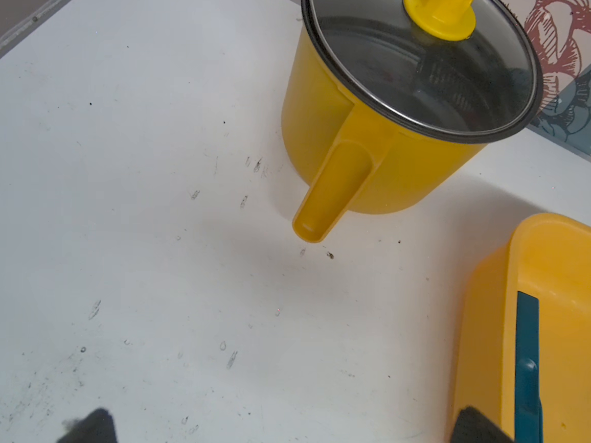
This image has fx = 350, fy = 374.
Query: From the camera's view, which way, left or right, would the gripper need to slide to meet the yellow knob?
Result: Right
Query: If this photo were mirrored left-to-right, would the handle appear on the right or left of the yellow knob?
Result: Right
